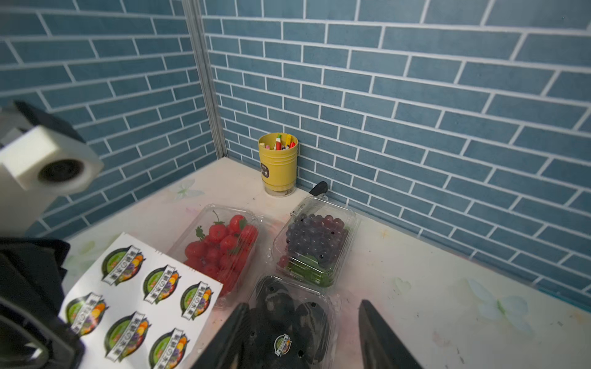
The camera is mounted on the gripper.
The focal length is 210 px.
gripper too close to the black fruit box near column 287, row 319. which way should it move sideways, left or right?
=> Right.
Which sideways move, left or right, gets the gripper away from the round sticker near column 283, row 344?
=> Right.
